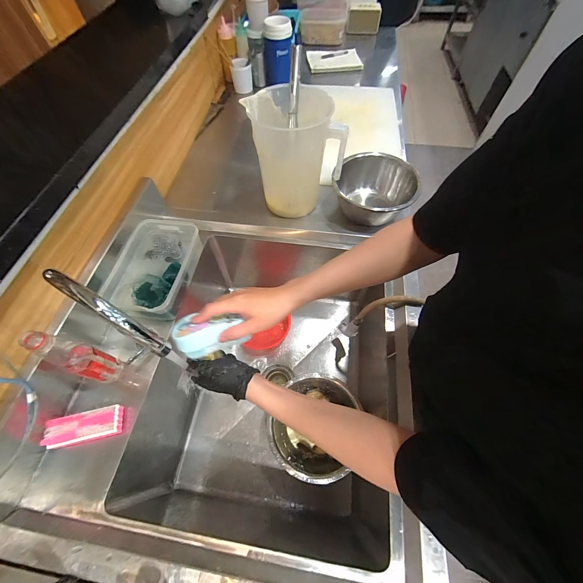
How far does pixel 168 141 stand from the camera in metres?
0.88

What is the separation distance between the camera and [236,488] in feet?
2.31

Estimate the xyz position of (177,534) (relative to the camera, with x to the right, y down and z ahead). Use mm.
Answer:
(-196, 417, 441)

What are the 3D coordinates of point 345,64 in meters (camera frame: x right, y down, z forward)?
(0.254, -1.065, 1.267)

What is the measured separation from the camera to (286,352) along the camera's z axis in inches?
35.68

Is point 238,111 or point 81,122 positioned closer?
point 238,111

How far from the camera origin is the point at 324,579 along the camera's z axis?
1.352ft

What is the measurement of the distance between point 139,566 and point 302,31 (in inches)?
79.32

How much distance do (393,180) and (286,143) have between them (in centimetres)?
31.7

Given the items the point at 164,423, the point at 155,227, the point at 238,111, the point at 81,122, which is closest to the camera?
the point at 164,423

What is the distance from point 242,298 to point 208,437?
59.5 centimetres

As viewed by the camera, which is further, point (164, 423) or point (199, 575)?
point (164, 423)

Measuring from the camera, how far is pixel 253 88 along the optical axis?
46.80 inches

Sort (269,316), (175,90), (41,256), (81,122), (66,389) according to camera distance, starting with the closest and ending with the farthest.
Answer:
(269,316) < (41,256) < (66,389) < (175,90) < (81,122)

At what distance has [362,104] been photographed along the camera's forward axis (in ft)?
3.46

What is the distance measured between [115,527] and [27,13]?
178.2 centimetres

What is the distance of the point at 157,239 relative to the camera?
0.70 m

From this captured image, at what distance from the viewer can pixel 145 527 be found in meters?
0.45

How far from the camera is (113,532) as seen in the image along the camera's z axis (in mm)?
435

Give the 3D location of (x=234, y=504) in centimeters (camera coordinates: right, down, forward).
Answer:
(-14.6, 54.9, 66.5)

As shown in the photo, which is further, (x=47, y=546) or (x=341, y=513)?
(x=341, y=513)

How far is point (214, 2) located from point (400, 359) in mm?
1414

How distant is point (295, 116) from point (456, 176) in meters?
0.45
